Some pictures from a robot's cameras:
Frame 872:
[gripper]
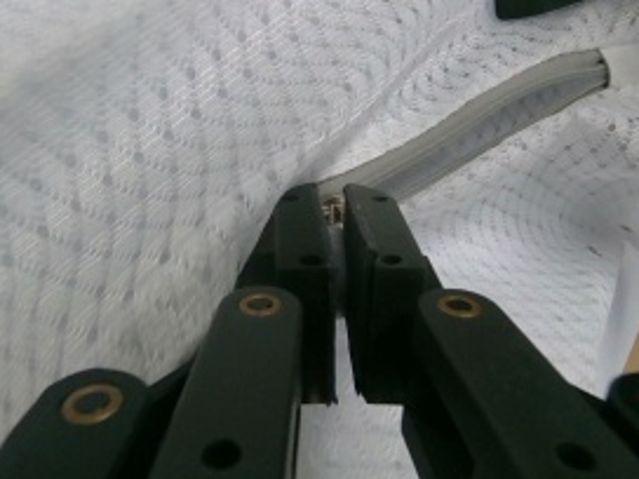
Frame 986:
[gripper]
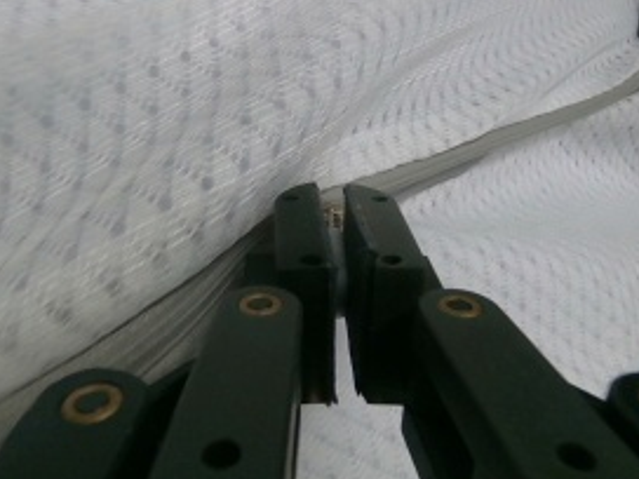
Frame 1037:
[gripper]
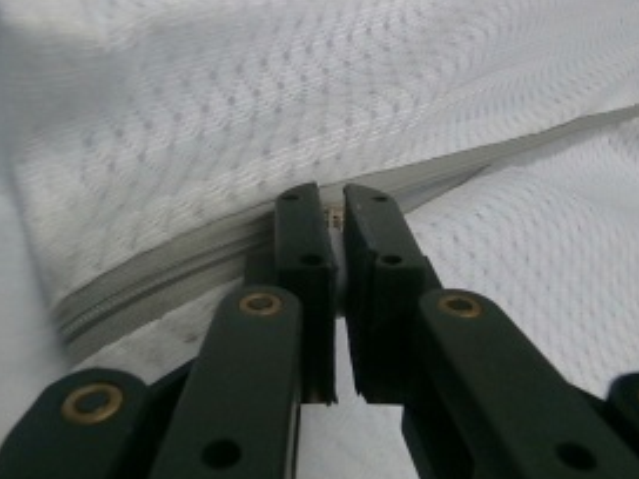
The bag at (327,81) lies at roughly 6.0 inches from the camera.
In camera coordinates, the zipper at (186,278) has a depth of 3.9 inches.
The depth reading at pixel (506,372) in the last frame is 2.5 inches.
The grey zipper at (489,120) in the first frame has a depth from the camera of 5.8 inches.
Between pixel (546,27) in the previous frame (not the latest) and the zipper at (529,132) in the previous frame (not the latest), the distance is 2.0 inches.
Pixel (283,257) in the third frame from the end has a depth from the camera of 3.4 inches.
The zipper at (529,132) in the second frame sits 7.3 inches from the camera.
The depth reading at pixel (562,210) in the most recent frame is 8.1 inches.
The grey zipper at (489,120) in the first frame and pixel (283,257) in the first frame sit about 3.5 inches from each other.
